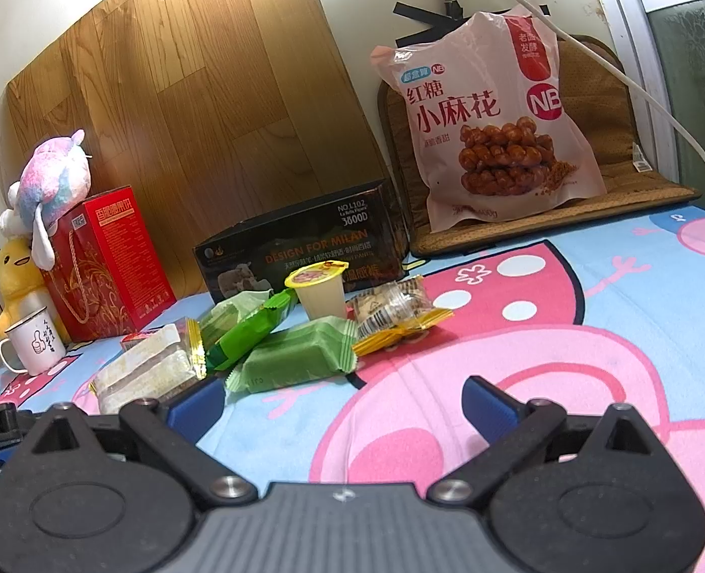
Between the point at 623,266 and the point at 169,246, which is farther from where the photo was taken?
the point at 169,246

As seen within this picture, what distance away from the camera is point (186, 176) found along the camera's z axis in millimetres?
482

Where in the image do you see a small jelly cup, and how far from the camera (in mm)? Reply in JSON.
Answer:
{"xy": [321, 290], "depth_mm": 257}

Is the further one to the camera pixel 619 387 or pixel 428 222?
pixel 428 222

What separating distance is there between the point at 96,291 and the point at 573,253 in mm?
560

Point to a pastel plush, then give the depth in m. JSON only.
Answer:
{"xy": [54, 182], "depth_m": 0.387}

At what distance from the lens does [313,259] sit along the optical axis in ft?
1.101

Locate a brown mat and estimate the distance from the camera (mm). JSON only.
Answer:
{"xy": [618, 189], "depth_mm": 345}

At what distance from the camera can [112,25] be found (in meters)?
0.389

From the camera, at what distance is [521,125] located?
32.6 cm

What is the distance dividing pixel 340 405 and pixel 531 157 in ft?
1.000

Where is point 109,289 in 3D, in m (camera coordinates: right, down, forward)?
(-0.324, 0.004, 0.426)

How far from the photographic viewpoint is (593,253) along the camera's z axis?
247 mm

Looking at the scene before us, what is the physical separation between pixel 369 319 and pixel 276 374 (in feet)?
0.217

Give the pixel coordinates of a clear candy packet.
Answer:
(391, 305)

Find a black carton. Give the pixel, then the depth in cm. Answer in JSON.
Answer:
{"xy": [300, 249], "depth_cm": 33.5}

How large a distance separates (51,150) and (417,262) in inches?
21.16

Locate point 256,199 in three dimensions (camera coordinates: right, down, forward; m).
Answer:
(-0.130, -0.119, 0.492)

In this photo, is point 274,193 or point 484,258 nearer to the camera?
point 484,258

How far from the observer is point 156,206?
0.507 metres

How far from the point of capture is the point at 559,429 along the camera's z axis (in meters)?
0.074

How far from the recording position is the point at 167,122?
0.449 m
